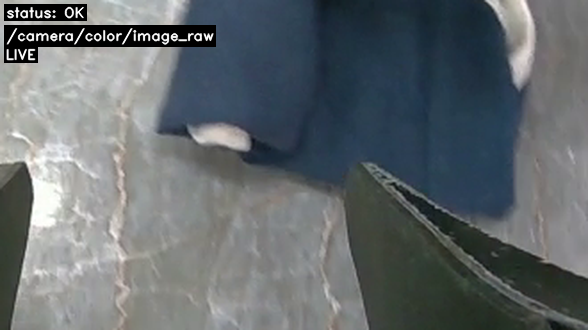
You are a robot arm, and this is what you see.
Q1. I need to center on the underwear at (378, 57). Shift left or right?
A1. right

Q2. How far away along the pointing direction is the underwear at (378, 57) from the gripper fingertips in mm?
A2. approximately 69 mm

